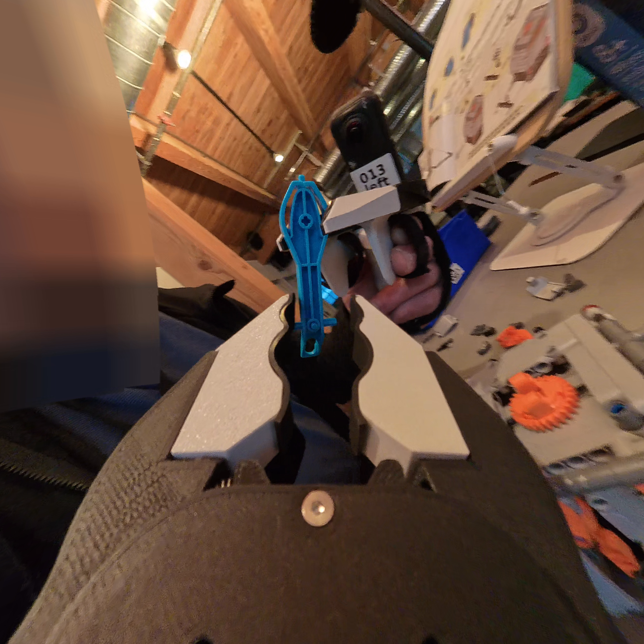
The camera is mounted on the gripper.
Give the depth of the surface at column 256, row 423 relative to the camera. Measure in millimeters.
It's 68 mm away.
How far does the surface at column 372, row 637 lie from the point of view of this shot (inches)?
1.4 in or so.
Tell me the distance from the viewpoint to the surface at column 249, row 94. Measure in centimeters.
312.3 cm from the camera.
